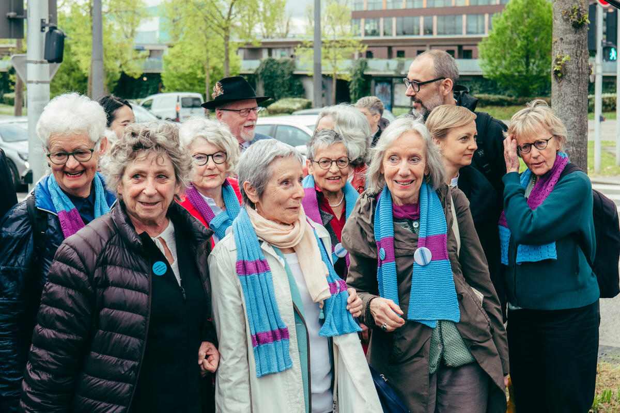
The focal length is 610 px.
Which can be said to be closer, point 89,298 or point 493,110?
point 89,298

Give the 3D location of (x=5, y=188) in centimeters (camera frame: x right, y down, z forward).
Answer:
(-169, -10, 341)

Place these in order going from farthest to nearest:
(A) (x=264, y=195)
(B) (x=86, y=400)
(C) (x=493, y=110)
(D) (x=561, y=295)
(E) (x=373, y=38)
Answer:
(E) (x=373, y=38)
(C) (x=493, y=110)
(D) (x=561, y=295)
(A) (x=264, y=195)
(B) (x=86, y=400)

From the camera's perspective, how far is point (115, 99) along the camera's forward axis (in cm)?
534

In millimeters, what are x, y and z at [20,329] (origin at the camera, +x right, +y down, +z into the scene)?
(-1256, 533, 2662)

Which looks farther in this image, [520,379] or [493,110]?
[493,110]

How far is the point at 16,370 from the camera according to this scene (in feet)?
8.58

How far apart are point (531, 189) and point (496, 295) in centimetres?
81

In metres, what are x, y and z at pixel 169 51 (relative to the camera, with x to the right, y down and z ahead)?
(-8.84, -9.78, 38.59)

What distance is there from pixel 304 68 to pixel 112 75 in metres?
14.9

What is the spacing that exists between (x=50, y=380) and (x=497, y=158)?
296 cm

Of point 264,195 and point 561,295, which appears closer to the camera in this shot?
point 264,195

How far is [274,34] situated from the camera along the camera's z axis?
196 feet

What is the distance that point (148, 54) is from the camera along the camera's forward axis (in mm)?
42281

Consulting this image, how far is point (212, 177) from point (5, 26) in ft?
18.1

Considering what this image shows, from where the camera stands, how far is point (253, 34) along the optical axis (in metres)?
33.7

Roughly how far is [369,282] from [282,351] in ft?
2.52

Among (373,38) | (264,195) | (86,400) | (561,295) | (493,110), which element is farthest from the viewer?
(373,38)

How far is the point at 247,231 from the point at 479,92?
45111mm

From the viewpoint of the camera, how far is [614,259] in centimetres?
375

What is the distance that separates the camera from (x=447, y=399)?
3.03 meters

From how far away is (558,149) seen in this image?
141 inches

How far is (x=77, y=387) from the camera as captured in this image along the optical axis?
2.40 meters
